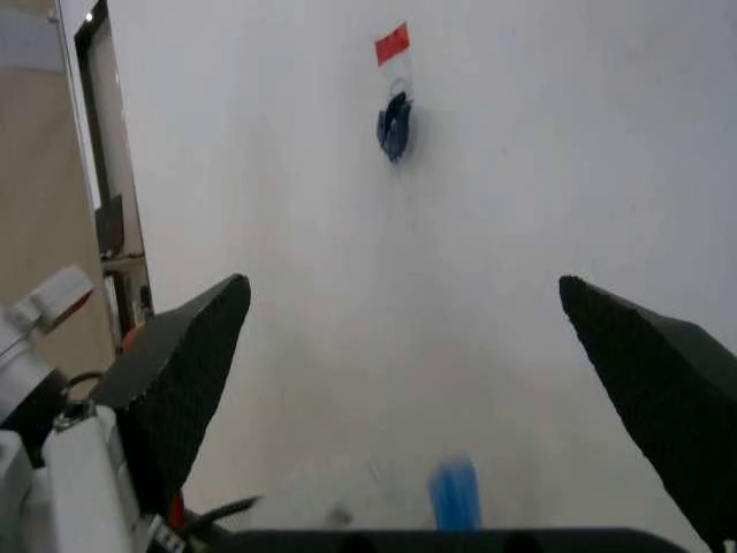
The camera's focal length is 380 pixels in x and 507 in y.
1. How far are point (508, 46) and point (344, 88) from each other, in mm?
Close to 237 mm.
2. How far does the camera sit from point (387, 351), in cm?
About 56.4 cm.
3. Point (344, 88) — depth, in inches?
That's 22.0 in.
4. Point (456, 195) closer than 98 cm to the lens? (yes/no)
Yes
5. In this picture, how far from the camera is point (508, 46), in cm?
Estimated at 42.3 cm.
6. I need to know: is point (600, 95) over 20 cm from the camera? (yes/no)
Yes
